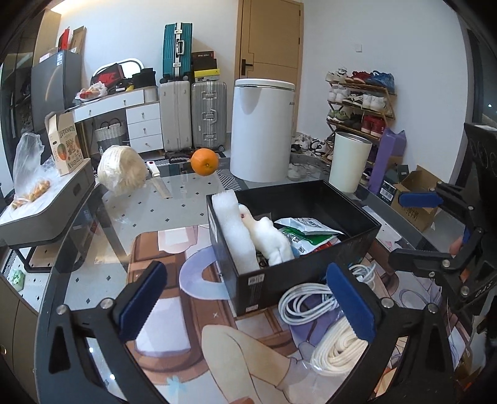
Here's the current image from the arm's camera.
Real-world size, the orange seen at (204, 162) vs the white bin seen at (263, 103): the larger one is the white bin.
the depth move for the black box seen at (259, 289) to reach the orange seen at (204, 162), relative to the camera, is farther
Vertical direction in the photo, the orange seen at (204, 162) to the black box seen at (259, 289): down.
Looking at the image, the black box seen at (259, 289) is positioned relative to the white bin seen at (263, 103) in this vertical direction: down.
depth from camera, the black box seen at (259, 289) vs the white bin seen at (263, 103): closer
